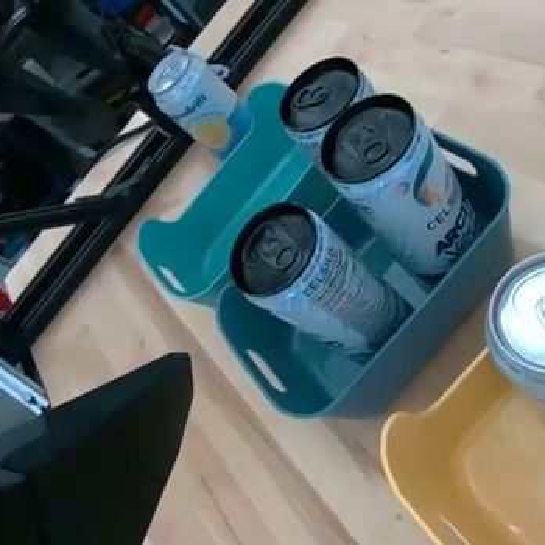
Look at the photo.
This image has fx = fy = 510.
Q1. The silver-and-blue soda can near column 195, row 98 width in millimetres? Use a full sentence.
A1. Edge to edge, the silver-and-blue soda can near column 195, row 98 spans 63 millimetres.

Q2. Quick one: depth of the silver-and-blue soda can near column 195, row 98 in millimetres? Use a full sentence.
A2. The image puts the silver-and-blue soda can near column 195, row 98 at a depth of 498 millimetres.

Q3. What is the depth value of the yellow tray near column 489, row 485 in millimetres? Use a full sentence.
A3. The estimated depth of the yellow tray near column 489, row 485 from the camera is 304 millimetres.

Q4. Determine whether the silver soda can near column 302, row 277 or the teal tray near column 265, row 176 is closer to the camera. Use a full sentence.
A4. Looking at the silver soda can near column 302, row 277 and the teal tray near column 265, row 176, the camera sits closer to the silver soda can.

Q5. Please give distance of the yellow tray near column 489, row 485 from the silver soda can near column 302, row 277. Give it in millimetres. Use a full sentence.
A5. The real-world distance between the yellow tray near column 489, row 485 and the silver soda can near column 302, row 277 is approximately 177 millimetres.

